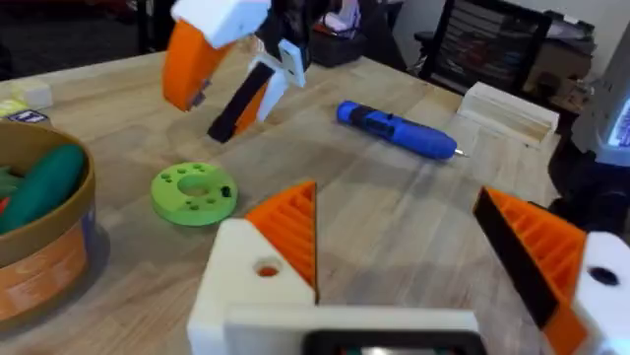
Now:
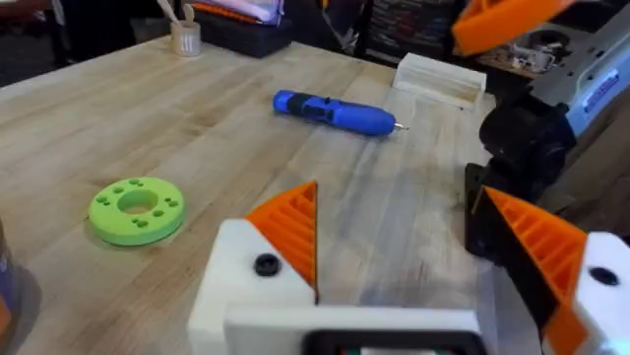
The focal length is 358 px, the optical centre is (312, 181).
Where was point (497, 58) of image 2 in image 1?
[570, 100]
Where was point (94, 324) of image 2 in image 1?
[150, 285]
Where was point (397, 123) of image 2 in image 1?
[457, 150]
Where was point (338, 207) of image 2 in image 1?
[387, 221]
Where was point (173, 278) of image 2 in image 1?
hidden
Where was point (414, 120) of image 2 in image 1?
[476, 149]
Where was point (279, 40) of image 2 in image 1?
[350, 53]
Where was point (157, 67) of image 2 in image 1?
[233, 63]
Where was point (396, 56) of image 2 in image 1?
[460, 84]
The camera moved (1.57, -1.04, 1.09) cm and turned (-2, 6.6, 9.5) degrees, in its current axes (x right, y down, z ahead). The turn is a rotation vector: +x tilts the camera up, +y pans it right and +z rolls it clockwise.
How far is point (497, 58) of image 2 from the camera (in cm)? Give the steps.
Match in image 1: (570, 100)
Lens distortion: small
Without the rotation = (570, 100) rotated by (2, -6.6, -9.5) degrees = (498, 57)
Shift in x = 498 − 497 = 1 px, too small to triangulate
Depth ≈ 180.4 cm
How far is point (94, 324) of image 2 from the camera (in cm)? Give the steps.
Match in image 1: (150, 285)
Lens distortion: small
Without the rotation = (150, 285) rotated by (2, -6.6, -9.5) degrees = (120, 307)
Shift in x = 120 − 94 = 26 px
Pixels from centre = 120 − 312 = -192 px
Depth = (focal length × move right − pixels from centre × move ahead) / shift = (358 × 1.57 − (-192) × 1.09) / 26 = (562.06 − (-209.28)) / 26 = 771.34 / 26 = 29.7 cm
